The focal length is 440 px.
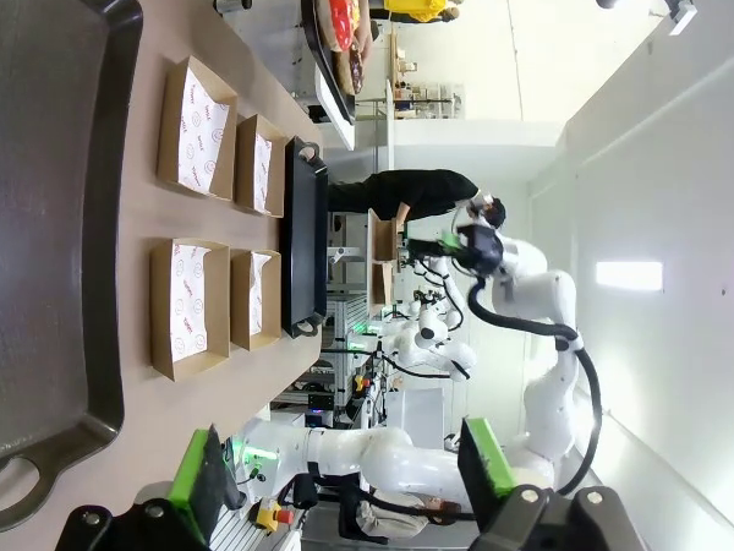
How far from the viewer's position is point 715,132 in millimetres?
1687

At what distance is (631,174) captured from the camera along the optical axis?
267.1cm

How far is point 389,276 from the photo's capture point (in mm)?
2563

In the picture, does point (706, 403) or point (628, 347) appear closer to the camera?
point (706, 403)

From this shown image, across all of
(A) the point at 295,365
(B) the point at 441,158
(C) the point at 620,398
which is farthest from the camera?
(B) the point at 441,158

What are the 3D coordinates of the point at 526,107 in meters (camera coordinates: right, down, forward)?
(1.685, -1.770, 4.250)

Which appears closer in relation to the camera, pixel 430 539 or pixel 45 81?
pixel 45 81

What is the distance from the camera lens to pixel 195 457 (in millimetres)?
110

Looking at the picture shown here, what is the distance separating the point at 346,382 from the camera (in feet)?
8.143

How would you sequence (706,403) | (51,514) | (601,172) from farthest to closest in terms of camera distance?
(601,172) > (706,403) > (51,514)

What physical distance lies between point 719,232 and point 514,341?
2953 millimetres

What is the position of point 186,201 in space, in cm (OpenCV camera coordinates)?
(-21.8, -9.1, 50.4)

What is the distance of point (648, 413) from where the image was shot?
2329 mm

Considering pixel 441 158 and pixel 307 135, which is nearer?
pixel 307 135

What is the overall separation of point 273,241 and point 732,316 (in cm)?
209.9

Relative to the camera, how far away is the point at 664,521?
186.5 cm

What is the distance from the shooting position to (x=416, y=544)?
3854mm

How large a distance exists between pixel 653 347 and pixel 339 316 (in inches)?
78.17

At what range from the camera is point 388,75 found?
4.451m

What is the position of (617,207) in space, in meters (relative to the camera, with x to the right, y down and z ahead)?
(1.852, -0.509, 2.910)

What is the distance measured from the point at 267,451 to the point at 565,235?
375.9cm

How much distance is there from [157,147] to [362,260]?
229.1cm

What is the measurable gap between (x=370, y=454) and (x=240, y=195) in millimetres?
639
